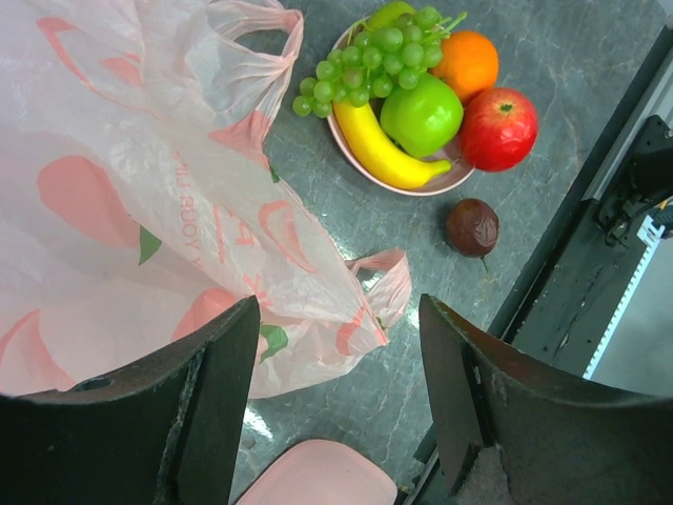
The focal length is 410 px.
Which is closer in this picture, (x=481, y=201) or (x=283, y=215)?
(x=283, y=215)

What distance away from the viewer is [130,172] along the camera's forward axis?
0.22 m

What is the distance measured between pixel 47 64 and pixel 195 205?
0.327 ft

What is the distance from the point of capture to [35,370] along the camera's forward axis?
0.23 m

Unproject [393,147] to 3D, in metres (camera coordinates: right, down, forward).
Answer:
(0.051, -0.105, 0.408)

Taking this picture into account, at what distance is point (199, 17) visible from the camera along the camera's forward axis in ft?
1.18

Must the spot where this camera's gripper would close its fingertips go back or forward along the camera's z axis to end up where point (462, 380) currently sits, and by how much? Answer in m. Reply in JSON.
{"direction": "back", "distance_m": 0.053}

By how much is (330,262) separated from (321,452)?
21.4cm

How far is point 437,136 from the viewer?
39.5 centimetres

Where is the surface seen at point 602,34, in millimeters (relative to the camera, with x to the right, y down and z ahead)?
(365, -309, 572)

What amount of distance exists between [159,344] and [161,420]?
0.620 ft

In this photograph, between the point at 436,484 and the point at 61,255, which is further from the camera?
the point at 436,484

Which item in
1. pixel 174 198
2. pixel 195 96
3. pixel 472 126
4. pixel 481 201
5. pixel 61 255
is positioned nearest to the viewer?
pixel 174 198

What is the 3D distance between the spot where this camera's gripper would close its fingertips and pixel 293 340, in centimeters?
12.1

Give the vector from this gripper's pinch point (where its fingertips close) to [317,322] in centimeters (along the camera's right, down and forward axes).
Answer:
(-1.5, 2.6, 12.1)

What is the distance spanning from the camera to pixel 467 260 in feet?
1.57

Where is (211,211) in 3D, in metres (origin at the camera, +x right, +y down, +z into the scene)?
(-0.075, -0.024, 0.235)

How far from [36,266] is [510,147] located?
1.308 feet

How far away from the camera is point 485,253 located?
43.7 cm

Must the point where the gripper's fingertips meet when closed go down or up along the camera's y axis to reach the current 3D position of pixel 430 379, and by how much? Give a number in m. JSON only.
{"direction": "down", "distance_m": 0.021}

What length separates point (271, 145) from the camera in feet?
1.35

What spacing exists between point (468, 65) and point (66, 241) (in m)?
0.38

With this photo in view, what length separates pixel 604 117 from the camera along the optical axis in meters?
0.56

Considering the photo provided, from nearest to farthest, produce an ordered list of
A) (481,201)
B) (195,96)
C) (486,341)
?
1. (486,341)
2. (195,96)
3. (481,201)

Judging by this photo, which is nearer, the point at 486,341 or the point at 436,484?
the point at 486,341

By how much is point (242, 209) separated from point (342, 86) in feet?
0.59

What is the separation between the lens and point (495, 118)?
391 mm
